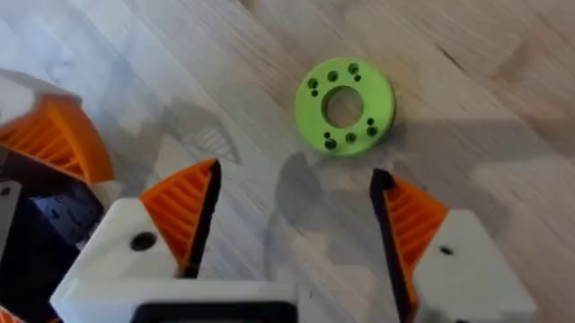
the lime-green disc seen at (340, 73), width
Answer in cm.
8.7 centimetres
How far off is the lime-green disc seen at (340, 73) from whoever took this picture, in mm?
293 millimetres
